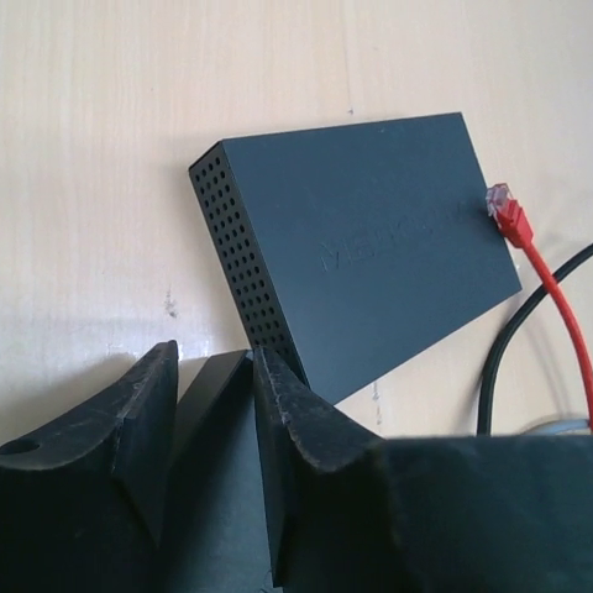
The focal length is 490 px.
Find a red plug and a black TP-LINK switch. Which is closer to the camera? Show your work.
Red plug: pixel (504, 209), depth ~ 22.1 cm
Black TP-LINK switch: pixel (361, 250), depth ~ 16.9 cm
Depths: 16.9 < 22.1
Closer to the camera: black TP-LINK switch
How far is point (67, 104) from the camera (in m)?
0.149
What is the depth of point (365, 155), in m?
0.178
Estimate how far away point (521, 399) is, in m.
0.261
